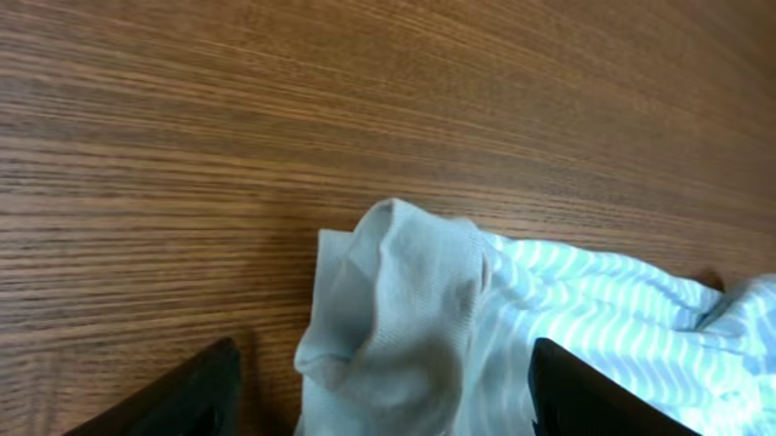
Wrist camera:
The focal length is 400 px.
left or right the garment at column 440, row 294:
right
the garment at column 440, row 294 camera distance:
10 centimetres
